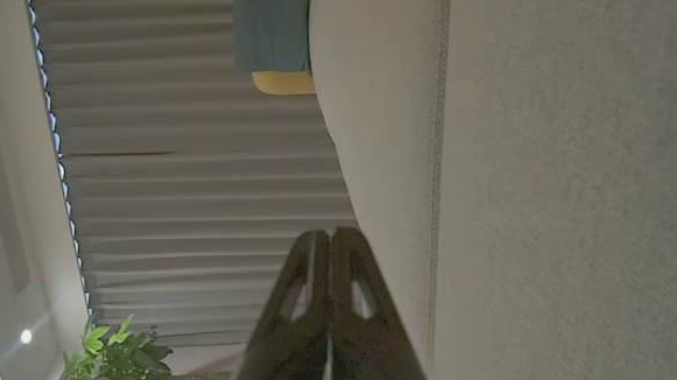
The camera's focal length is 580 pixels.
How far back from the lens is the surface at 5,100? A rough figure will do. Tell me briefly.
The depth is 3.8m.
How far away does the surface at 229,273 sit from the point where this was shot? A rough figure will do. Tell me briefly.
4.3m from the camera.
How far from the surface at 111,286 is the surface at 5,100? A rough figure will do. Tell me briefly.
Roughly 1.5m in a straight line.
At what distance from the camera does the surface at 111,286 appear? A rough figure will do. Tell me briefly.
Estimated at 4.3m.
What's the depth of the surface at 4,72 in this frame? A rough figure will do. Tell me briefly.
It's about 3.7m away.
Give the depth of the surface at 13,71 relative to the camera. A rough figure will do. Tell me briefly.
It's 3.7m away.
Report the depth value at the surface at 75,218. A rough figure will do. Tell me briefly.
Close to 4.1m.
